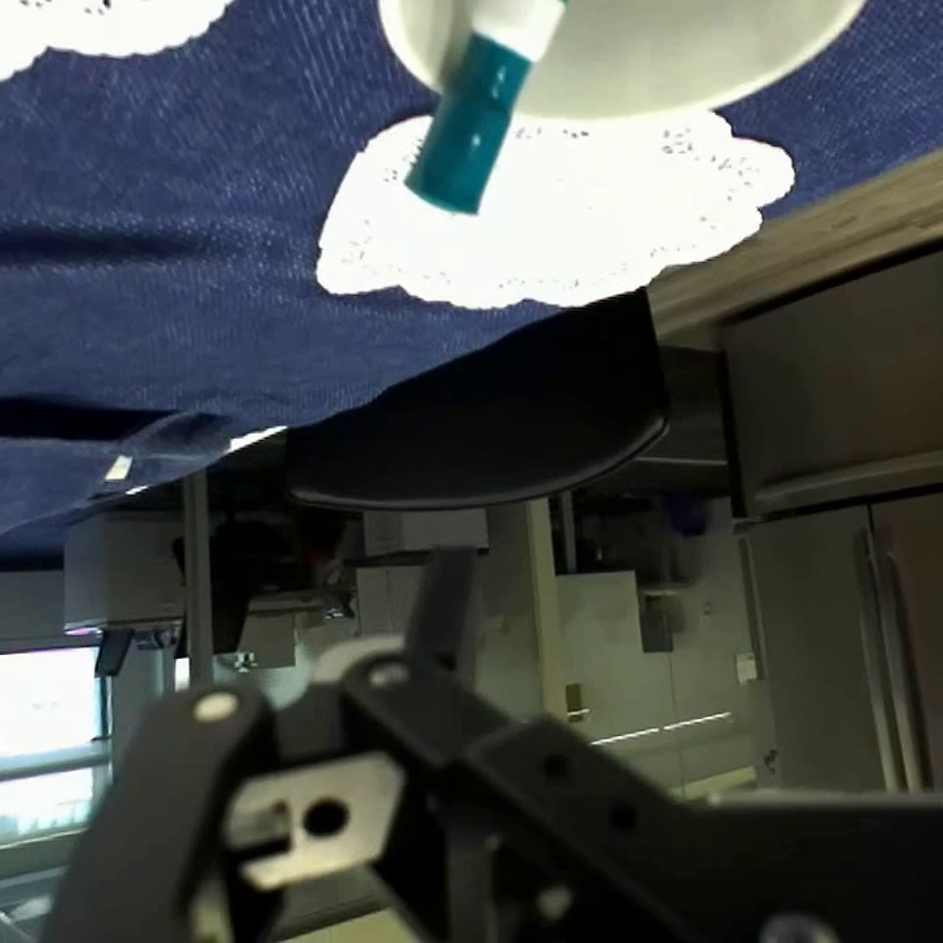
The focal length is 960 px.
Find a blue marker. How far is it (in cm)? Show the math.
Location: (460, 161)
Edges: (449, 81), (513, 108)
Size in pixels = sqrt((513 - 449)^2 + (108 - 81)^2) = 69 px
True size: about 1.5 cm
Depth = focal length * true size / size in pixels = 960 * 1.5 / 69 = 20.9 cm
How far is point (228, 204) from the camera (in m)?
0.460
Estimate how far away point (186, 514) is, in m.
5.671
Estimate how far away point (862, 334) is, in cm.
336.3
